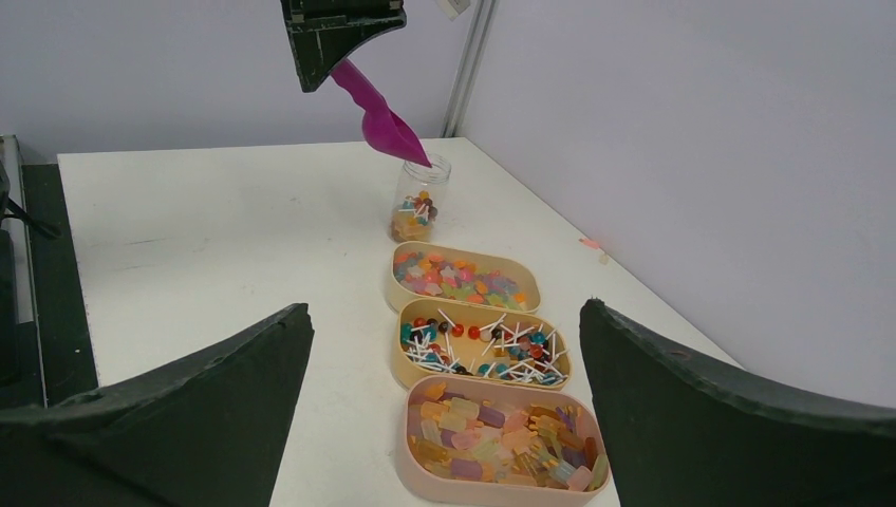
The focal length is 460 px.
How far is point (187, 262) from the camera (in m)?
0.508
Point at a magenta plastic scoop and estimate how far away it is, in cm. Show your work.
Position in the image: (390, 136)
Opposite edges: (363, 133), (391, 110)
Span in the image = √((391 − 363)² + (133 − 110)²) = 36 px
Real span ≈ 4.0 cm
Distance = focal length × real span ÷ span in the image = 460 × 4.0 ÷ 36 = 51.1 cm
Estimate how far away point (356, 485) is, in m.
0.372
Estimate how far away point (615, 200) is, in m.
0.748
